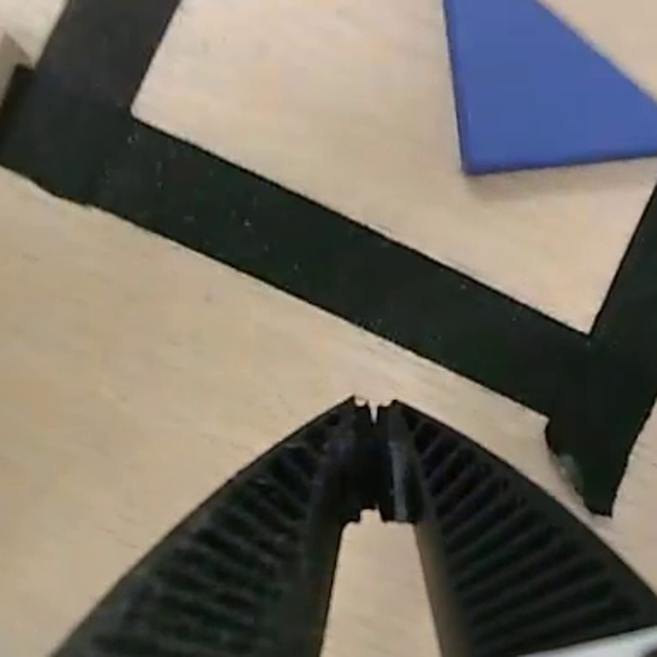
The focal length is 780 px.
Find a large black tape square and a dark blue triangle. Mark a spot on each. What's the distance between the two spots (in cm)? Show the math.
Large black tape square: at (326, 271), depth: about 15.4 cm
Dark blue triangle: at (541, 83), depth: about 14.9 cm
Offset across the image: about 5.5 cm
Depth offset = 15.4 - 14.9 = 0.5 cm
Total distance = sqrt(offset across the image^2 + depth offset^2) = sqrt(5.5^2 + 0.5^2) = 5.5 cm
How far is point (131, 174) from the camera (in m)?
0.149
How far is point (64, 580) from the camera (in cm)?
15.1
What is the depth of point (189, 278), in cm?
15.1
